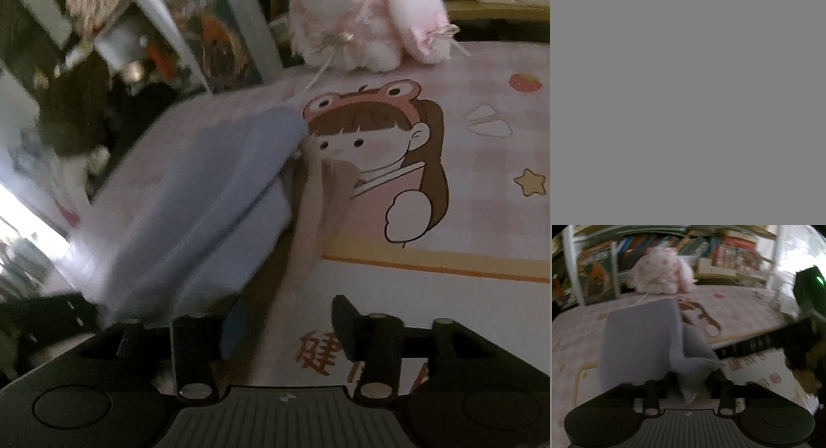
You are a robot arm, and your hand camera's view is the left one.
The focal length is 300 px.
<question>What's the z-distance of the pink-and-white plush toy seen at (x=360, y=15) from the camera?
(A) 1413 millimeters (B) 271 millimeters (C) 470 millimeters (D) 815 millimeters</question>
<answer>B</answer>
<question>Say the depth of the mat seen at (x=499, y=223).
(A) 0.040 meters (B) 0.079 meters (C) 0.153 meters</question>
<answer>C</answer>
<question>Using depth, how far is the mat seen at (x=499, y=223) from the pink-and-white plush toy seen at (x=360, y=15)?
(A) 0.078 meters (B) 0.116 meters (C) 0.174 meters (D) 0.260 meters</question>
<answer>D</answer>
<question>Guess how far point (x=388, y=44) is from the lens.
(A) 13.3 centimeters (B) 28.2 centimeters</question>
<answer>B</answer>
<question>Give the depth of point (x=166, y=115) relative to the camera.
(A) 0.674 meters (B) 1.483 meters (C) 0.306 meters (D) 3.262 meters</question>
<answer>A</answer>
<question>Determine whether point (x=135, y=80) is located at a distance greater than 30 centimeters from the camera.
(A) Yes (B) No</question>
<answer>A</answer>
